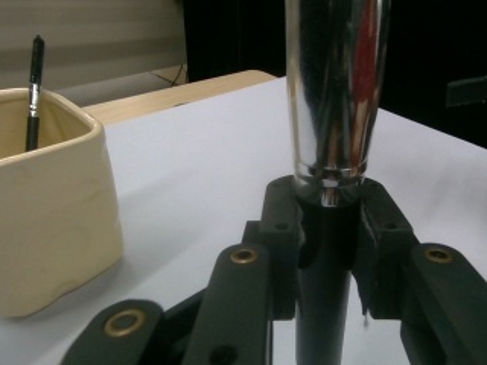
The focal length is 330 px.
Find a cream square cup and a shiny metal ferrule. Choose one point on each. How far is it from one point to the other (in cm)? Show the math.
Cream square cup: pixel (44, 233), depth ≈ 17.6 cm
Shiny metal ferrule: pixel (337, 28), depth ≈ 6.2 cm
Gap in the image plane ≈ 15.2 cm
Depth gap = 17.6 - 6.2 = 11.4 cm
Distance = √(gap in the image plane² + depth gap²) = √(15.2² + 11.4²) = 19.0 cm
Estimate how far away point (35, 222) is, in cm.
17.0
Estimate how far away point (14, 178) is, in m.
0.152
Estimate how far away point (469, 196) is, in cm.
39.7
